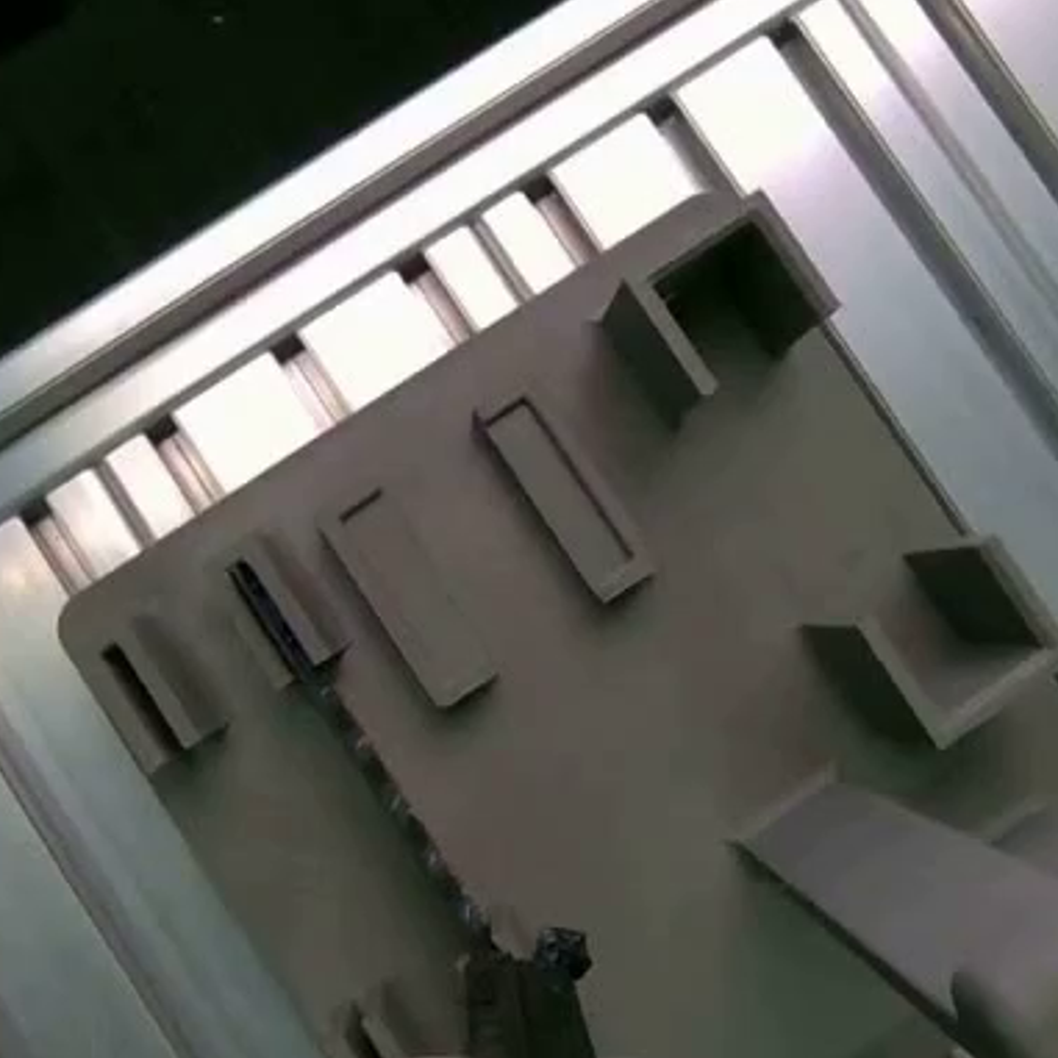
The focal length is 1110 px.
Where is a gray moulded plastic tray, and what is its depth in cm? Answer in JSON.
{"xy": [623, 581], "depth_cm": 26.8}
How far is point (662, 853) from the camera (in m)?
0.28
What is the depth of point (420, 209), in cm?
29.2
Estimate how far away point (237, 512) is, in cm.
28.2
